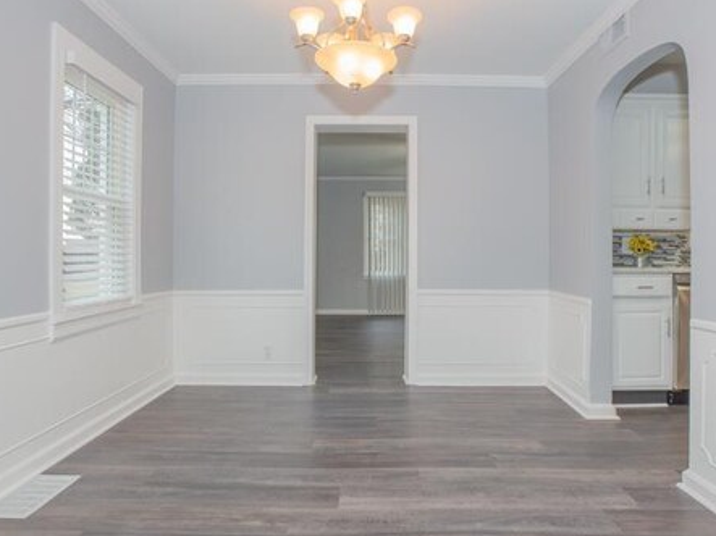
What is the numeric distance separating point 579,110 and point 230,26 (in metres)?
2.49

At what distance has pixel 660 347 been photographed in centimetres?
372

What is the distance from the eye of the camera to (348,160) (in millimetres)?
8180

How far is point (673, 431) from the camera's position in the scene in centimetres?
320

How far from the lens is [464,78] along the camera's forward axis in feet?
13.8

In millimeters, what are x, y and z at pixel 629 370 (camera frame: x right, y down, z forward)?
(1986, 748, 3723)

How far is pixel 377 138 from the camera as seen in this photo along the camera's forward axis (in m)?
6.67

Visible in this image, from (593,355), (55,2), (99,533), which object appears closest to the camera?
(99,533)

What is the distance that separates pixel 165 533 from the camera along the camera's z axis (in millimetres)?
2053

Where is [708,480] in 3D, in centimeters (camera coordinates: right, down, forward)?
(157, 95, 228)

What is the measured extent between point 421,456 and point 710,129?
2.13 metres

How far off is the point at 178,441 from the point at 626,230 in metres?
3.65

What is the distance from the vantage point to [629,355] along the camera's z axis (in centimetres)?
372

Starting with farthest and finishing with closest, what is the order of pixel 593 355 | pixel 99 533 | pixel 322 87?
pixel 322 87
pixel 593 355
pixel 99 533

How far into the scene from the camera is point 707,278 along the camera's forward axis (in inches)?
90.1

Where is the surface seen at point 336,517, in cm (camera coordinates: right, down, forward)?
(-9, 104, 216)

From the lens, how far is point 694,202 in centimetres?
237

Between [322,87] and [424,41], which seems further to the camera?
[322,87]

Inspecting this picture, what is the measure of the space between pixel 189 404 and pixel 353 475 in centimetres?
171

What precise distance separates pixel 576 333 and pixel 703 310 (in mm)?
1431

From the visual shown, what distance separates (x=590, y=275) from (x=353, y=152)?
4781 mm
